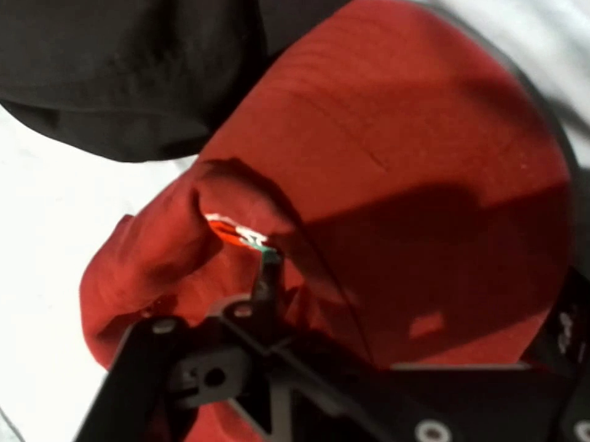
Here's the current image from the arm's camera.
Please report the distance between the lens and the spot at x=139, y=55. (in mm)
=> 146 millimeters
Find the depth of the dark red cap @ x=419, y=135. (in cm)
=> 12.8 centimeters
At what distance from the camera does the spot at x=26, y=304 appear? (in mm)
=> 520 millimeters
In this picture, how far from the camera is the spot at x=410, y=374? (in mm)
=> 93 millimeters
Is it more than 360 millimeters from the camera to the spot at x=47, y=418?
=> yes
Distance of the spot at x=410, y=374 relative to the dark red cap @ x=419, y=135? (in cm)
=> 6.8 centimeters
